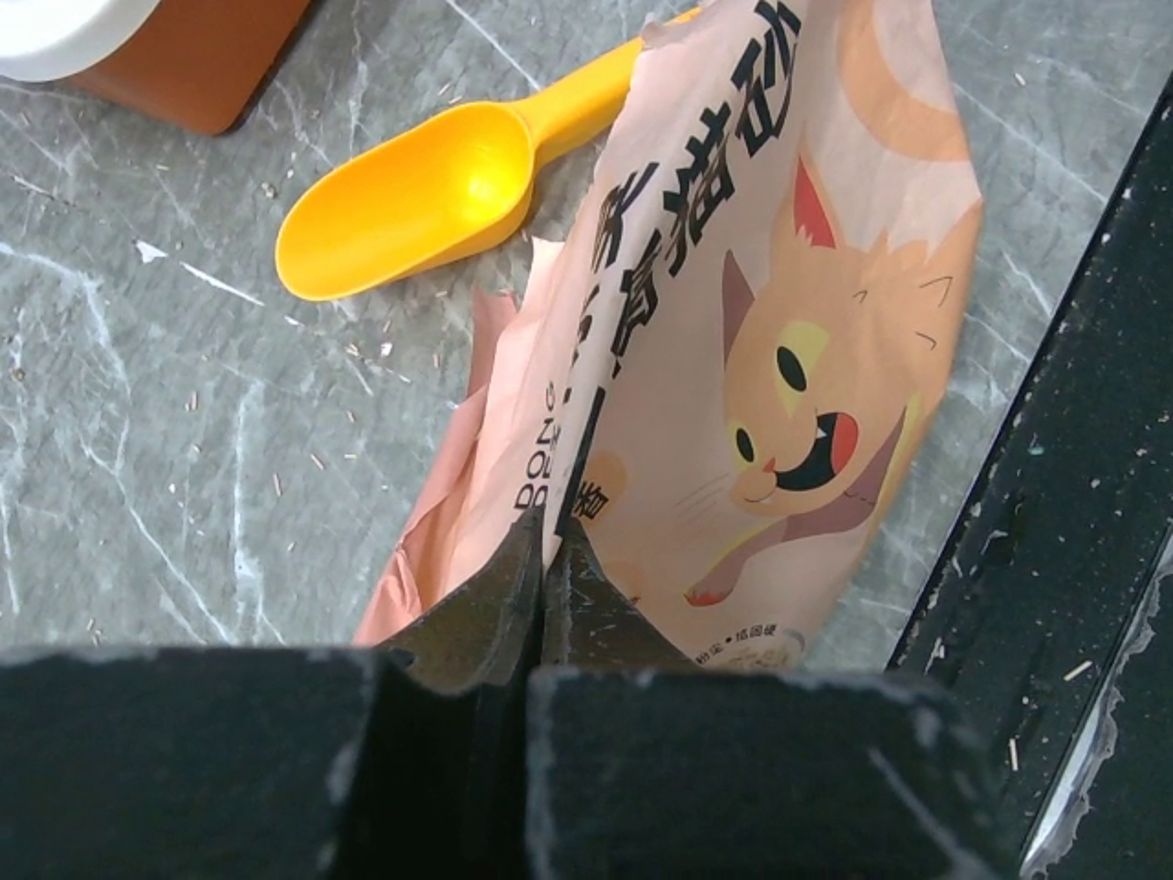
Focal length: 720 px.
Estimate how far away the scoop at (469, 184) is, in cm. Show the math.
True size ≈ 6.2 cm
Edges: (442, 113), (493, 246)
Size in the image = sqrt((493 - 442)^2 + (246 - 113)^2) = 142 px
Distance from the camera = focal length * true size / size in the image = 720 * 6.2 / 142 = 31.4 cm
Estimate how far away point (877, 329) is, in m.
0.204
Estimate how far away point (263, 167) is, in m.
0.384
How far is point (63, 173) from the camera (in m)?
0.415
